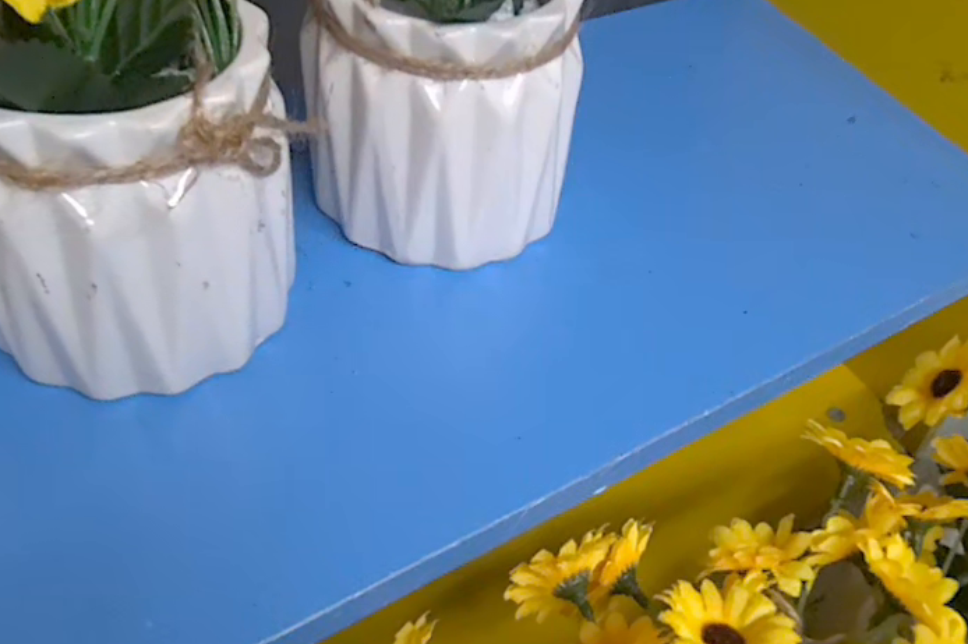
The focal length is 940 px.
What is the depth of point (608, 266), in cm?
32.5
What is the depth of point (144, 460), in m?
0.251
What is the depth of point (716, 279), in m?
0.329
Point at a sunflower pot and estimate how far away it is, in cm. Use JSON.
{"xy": [437, 170], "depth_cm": 28.4}
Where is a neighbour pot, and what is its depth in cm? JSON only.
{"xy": [130, 282], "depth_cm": 23.4}
